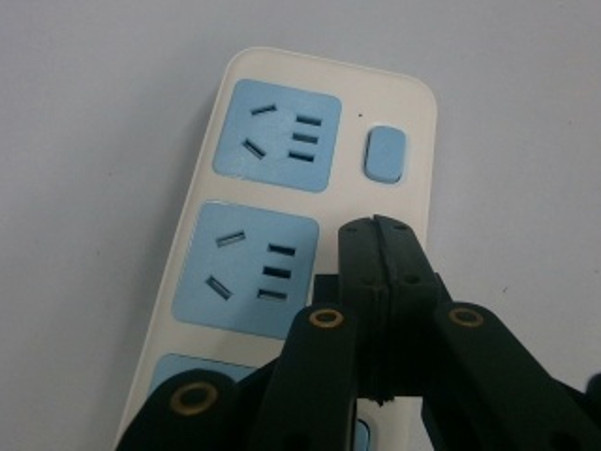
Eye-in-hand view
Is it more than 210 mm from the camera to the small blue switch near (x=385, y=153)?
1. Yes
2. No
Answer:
2.
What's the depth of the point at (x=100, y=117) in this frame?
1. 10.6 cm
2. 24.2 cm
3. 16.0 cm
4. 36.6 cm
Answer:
3.
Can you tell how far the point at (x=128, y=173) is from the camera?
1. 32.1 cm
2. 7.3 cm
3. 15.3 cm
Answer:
3.
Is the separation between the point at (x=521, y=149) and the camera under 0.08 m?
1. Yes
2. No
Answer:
2.
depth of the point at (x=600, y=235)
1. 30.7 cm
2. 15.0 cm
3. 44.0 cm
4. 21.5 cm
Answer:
2.
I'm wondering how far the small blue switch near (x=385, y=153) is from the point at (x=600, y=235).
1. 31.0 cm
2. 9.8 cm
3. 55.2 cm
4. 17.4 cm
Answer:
2.
